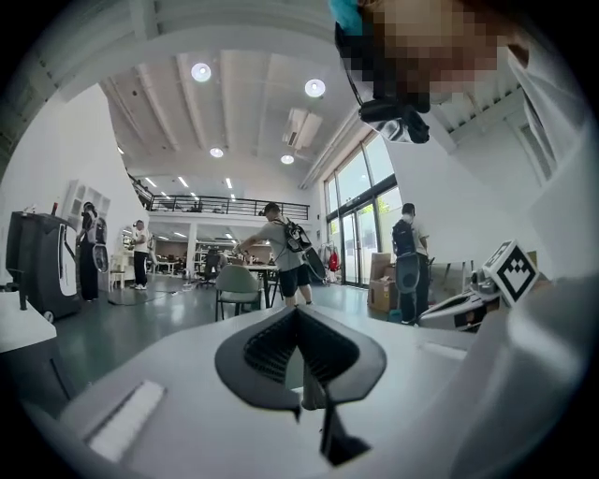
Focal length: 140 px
[request] Give the depth of point (347, 187) relative to the camera. In meters, please.
[reply] 4.75 metres.
[request] Give the depth of point (292, 284) relative to the camera. In meters, please.
[reply] 1.79 metres.
[request] Give the depth of point (179, 159) relative to the camera. In meters, please.
[reply] 5.40 metres.
[request] Give the depth of point (333, 163) relative to the camera. In meters, please.
[reply] 5.06 metres.
[request] Give the depth of point (227, 289) relative to the camera. In meters, please.
[reply] 1.26 metres.
[request] Give the depth of point (256, 119) relative to the camera. In meters, please.
[reply] 4.54 metres.
[request] Point (339, 214) — depth (meters)?
[reply] 5.01 metres.
[request] Let me check the distance from point (179, 159) to point (227, 289). In meters, please.
[reply] 7.95 metres.
